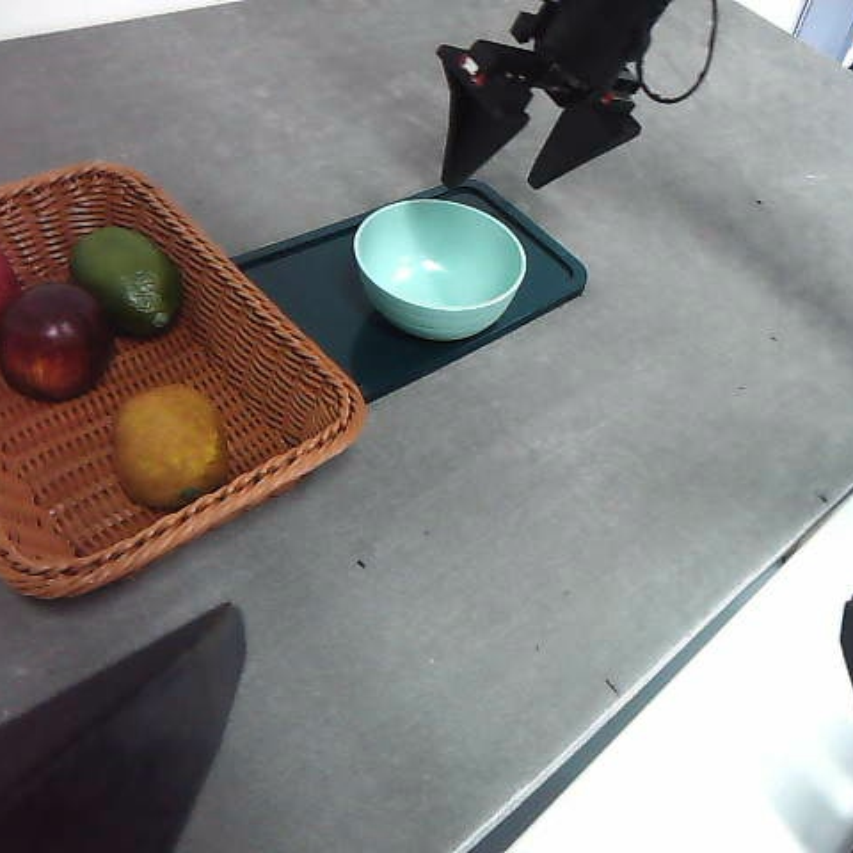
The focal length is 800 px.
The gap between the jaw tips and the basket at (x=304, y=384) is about three hundred eighty-six millimetres.
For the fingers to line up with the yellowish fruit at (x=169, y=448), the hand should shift one hundred ninety-nine millimetres left.
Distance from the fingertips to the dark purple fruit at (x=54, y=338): four hundred thirty-four millimetres.
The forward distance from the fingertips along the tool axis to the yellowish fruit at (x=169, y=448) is two hundred ninety millimetres.
